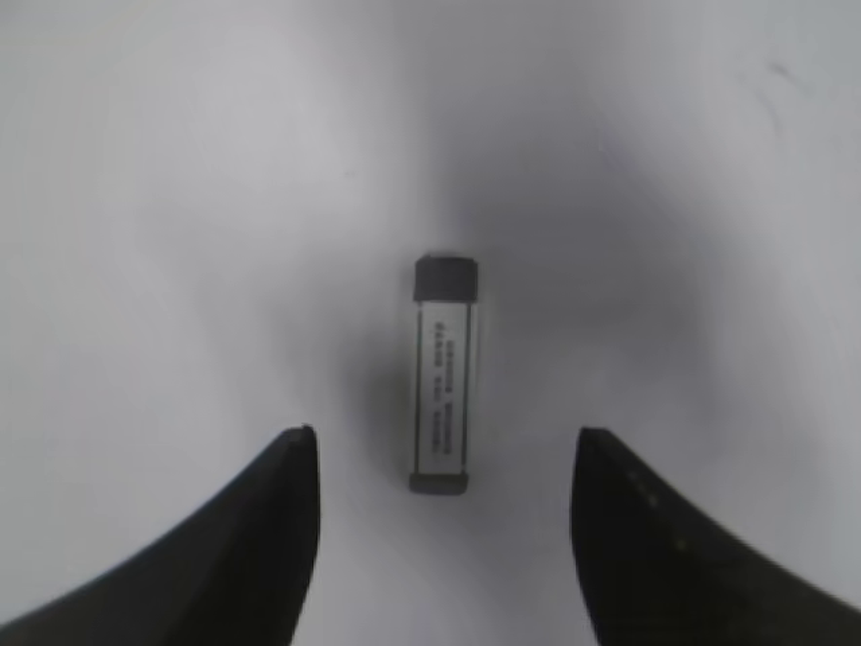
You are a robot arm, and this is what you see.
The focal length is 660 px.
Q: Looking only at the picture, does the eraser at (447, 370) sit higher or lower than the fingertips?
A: Higher.
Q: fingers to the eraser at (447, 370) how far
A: 4.7 centimetres.
